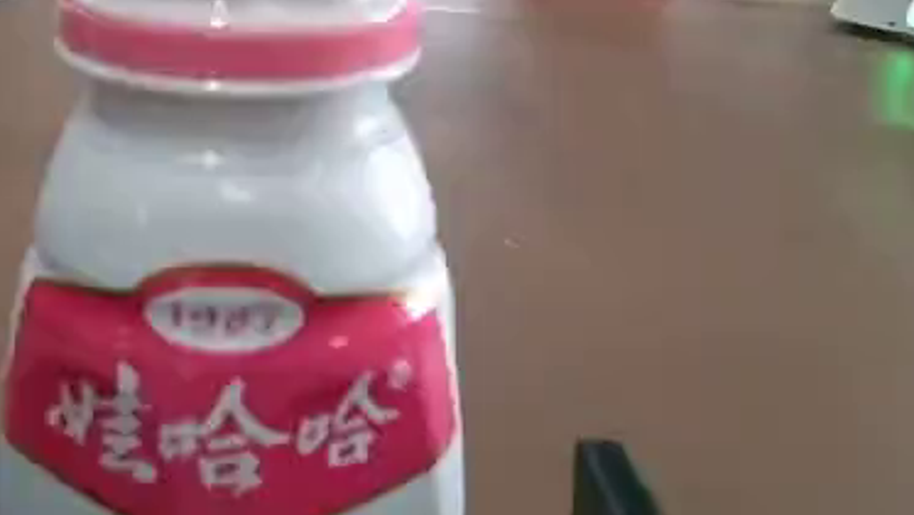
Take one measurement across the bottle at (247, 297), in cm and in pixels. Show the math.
Physical size ≈ 4.7 cm
Edge pixels: (18, 297), (452, 297)
Size in the image = 452 - 18 = 434 px
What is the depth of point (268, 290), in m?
0.093
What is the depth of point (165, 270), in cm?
9.2
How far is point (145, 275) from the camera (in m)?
0.093
